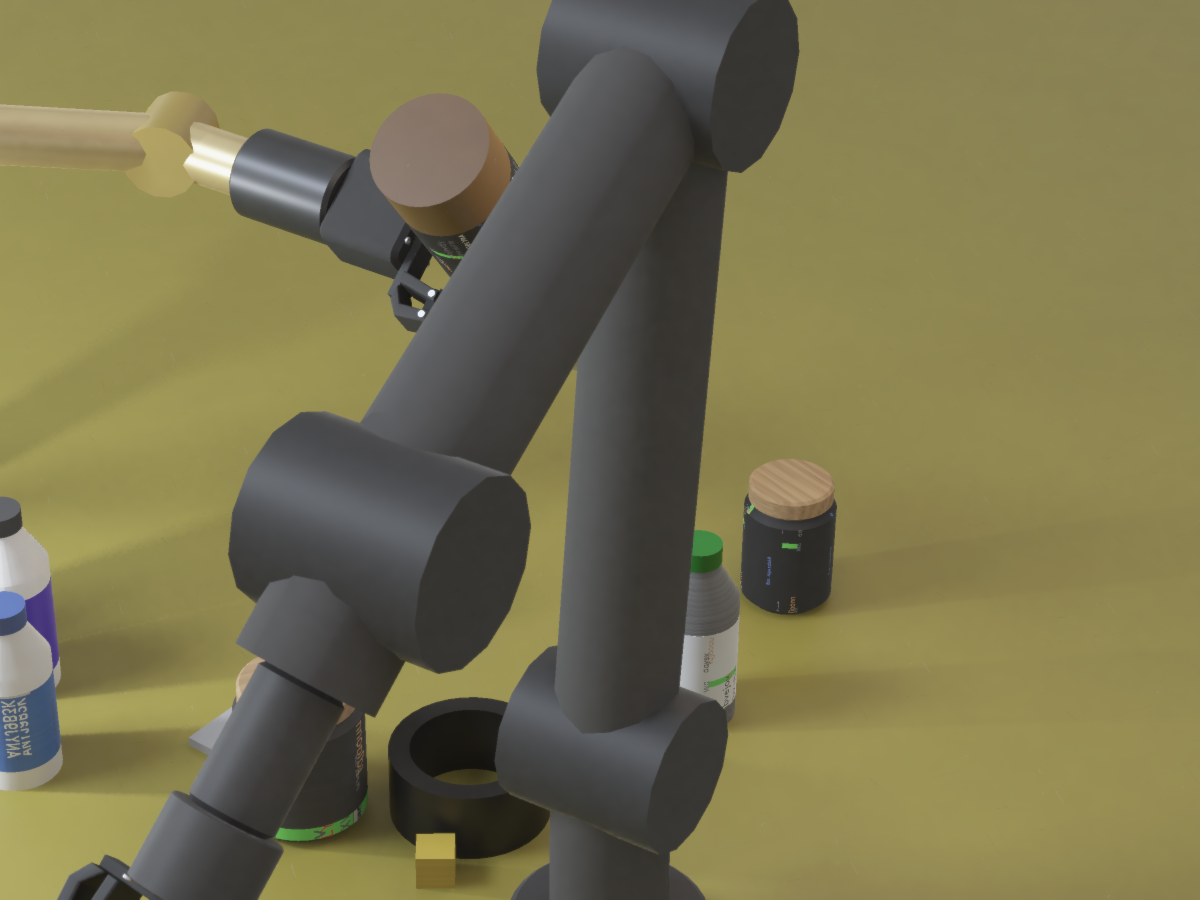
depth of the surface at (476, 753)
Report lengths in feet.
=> about 6 feet
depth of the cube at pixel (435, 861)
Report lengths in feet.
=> about 6 feet
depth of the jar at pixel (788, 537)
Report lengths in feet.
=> about 6 feet
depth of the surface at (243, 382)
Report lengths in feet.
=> about 7 feet
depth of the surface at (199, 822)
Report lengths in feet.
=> about 4 feet
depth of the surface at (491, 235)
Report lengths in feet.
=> about 4 feet
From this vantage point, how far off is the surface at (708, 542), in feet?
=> about 6 feet
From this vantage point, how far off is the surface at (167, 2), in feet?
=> about 9 feet
